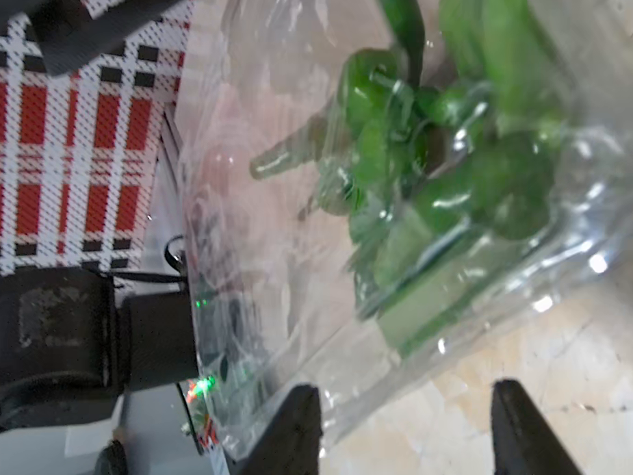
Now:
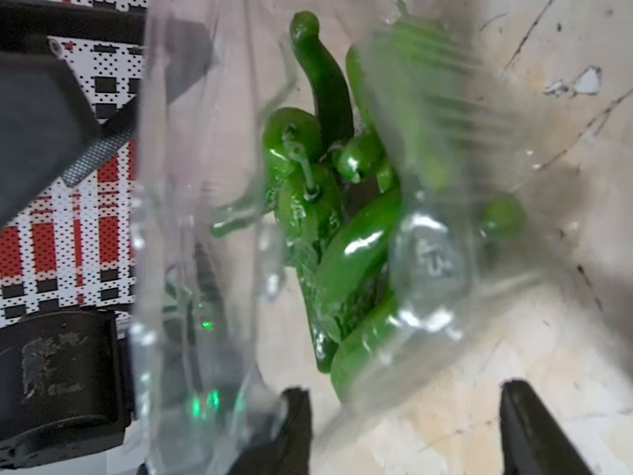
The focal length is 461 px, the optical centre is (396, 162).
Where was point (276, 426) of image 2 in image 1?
on the gripper
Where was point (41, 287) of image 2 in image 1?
[19, 251]
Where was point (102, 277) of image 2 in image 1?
[85, 247]
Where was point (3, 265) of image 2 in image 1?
out of view
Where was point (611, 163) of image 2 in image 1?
out of view
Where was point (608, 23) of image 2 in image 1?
out of view
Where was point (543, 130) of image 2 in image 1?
out of view
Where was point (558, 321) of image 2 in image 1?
out of view
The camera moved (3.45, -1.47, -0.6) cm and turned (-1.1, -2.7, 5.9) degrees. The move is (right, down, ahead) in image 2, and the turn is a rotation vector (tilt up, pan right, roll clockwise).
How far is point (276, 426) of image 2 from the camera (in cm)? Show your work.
In image 1: it moves with the camera, so can't triangulate
Depth ≈ 8.1 cm
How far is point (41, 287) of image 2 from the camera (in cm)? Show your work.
In image 1: (19, 251)
Lens distortion: small, but non-square pixels can throw off triangulation
Depth ≈ 58.2 cm
